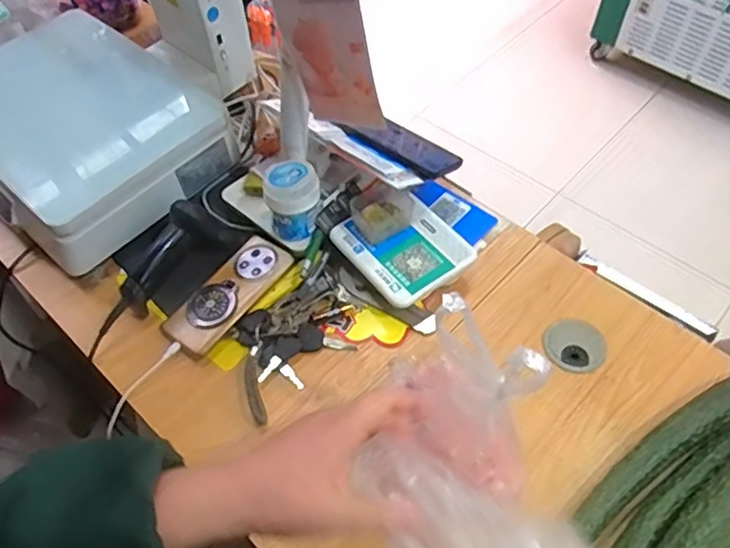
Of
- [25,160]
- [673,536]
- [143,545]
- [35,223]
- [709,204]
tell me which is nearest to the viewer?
[143,545]

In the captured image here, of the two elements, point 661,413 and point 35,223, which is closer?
point 661,413

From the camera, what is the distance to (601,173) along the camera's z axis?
79.71 inches

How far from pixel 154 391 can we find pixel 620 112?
2.047m

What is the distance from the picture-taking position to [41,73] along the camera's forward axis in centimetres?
93.8

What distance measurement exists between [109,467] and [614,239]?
66.41 inches

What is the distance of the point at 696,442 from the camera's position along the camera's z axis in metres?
0.558

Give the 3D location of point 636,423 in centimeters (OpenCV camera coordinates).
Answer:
(27.2, 15.1, 60.4)

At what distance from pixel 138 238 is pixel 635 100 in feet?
6.615

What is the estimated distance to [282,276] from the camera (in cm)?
69.4

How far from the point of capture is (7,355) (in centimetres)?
104.5

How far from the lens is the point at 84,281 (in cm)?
71.7

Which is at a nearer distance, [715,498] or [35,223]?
[715,498]

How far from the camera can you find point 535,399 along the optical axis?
0.619 m

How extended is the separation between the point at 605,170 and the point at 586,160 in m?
0.070

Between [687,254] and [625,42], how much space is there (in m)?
0.837

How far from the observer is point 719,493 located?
0.508 metres

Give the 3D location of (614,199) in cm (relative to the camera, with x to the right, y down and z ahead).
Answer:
(79.5, -23.5, 194.7)

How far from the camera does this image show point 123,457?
36.6 centimetres

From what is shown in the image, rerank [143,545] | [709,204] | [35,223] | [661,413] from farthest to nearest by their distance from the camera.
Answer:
[709,204] → [35,223] → [661,413] → [143,545]

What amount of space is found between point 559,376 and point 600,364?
4.8 cm

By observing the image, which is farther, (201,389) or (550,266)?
(550,266)

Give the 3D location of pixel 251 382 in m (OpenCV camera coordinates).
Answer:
(-0.118, 0.112, 0.612)
